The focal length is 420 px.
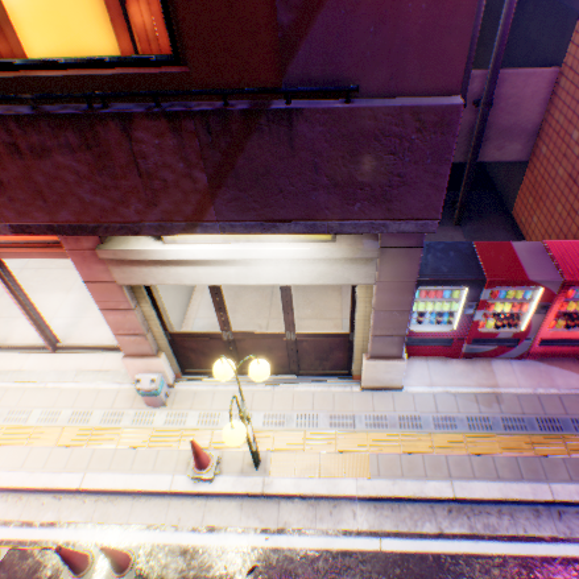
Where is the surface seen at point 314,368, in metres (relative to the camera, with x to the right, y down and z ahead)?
(0.46, 1.34, 7.50)

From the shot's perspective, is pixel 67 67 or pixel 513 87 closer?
pixel 67 67

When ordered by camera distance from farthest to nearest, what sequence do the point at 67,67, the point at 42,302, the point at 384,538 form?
the point at 42,302 > the point at 384,538 > the point at 67,67

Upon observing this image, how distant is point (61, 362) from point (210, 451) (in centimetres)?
365

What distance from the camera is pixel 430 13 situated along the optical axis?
258cm

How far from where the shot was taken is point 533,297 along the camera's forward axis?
21.6 ft

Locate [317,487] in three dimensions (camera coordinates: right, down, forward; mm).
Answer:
(427, 2859, 6450)

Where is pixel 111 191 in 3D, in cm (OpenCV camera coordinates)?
(-154, -87, 369)

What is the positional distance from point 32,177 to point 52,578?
5524 millimetres

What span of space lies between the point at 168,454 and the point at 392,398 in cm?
373

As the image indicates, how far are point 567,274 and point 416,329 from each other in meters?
2.44

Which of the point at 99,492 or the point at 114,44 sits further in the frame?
the point at 99,492

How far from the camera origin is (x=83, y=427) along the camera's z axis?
739 cm

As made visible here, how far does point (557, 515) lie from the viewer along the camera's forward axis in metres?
6.10

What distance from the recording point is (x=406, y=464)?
655cm

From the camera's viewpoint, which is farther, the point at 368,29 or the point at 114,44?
the point at 114,44

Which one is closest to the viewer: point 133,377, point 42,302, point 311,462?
point 311,462

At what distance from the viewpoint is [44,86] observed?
4378 millimetres

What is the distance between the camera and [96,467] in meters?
6.94

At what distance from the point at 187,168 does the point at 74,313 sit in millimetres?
6980

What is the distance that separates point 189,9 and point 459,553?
7.26m

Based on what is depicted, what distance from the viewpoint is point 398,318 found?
6.08 m

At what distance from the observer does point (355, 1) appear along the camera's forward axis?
8.44 ft
